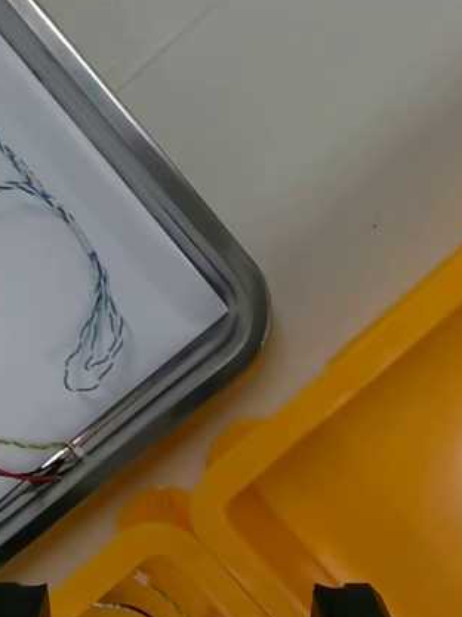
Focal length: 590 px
Measured from the camera, the point at [359, 159] is 31 centimetres away.
Seen from the camera, the point at [6, 37] lies at a depth of 29 centimetres.
Of the point at [316, 373] and the point at [225, 531], the more distant from the viewpoint is the point at [316, 373].
From the look of it, the point at [283, 291] is 31 centimetres from the camera.
In the real scene, the point at [6, 37] and the point at [225, 531] are separated by 26 centimetres, point to point.
From the viewpoint of this photo, the point at [190, 116] is 30 centimetres away.
The scene depth at the point at [139, 131] is 27 centimetres.
